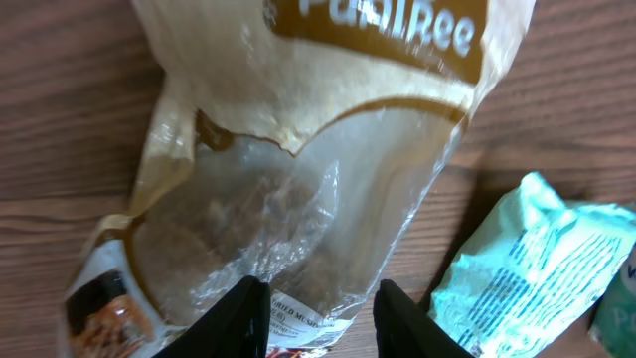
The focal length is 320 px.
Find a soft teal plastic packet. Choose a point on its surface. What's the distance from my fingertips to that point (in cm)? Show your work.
Where the fingertips would meet: at (315, 294), depth ~ 9.5 cm
Soft teal plastic packet: at (535, 265), depth ~ 14.8 cm
Ahead = object depth - fingertip depth = 14.8 - 9.5 = 5.3 cm
Right of the fingertips ~ 10.1 cm
Down from the fingertips ~ 0.6 cm
Total distance = sqrt(ahead**2 + right**2 + down**2) = sqrt(5.3**2 + 10.1**2 + 0.6**2) = 11.4 cm
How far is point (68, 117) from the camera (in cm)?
13.4
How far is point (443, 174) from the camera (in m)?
0.160
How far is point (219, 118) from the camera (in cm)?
13.6
